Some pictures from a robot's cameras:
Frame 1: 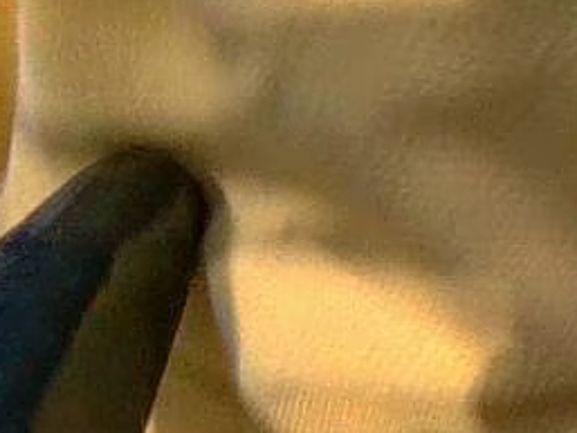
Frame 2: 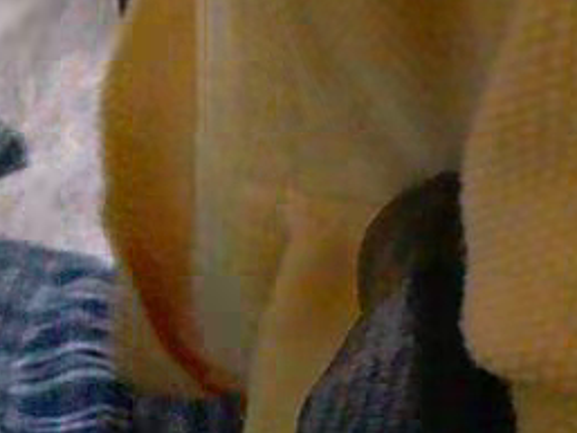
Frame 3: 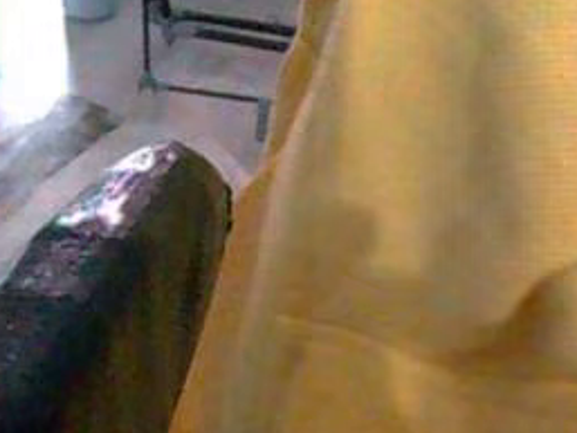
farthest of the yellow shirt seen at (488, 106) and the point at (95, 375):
The yellow shirt seen at (488, 106)
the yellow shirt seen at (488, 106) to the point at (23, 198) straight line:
94.8 centimetres
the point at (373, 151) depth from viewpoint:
10.6 centimetres
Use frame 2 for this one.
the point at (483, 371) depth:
6.0 centimetres
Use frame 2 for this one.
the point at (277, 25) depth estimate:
8.2 centimetres
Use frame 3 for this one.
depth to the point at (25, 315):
7.0 centimetres
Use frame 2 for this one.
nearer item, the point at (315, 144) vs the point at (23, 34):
The point at (315, 144)
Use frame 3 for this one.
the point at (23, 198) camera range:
100.0 centimetres
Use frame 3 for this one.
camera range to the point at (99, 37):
119.8 centimetres
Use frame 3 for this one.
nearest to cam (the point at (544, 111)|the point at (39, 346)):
The point at (39, 346)
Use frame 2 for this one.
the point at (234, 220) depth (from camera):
11.6 centimetres
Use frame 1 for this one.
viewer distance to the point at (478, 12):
7.6 centimetres
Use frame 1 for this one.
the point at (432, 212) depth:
8.2 centimetres
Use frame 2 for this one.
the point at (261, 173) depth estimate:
10.5 centimetres
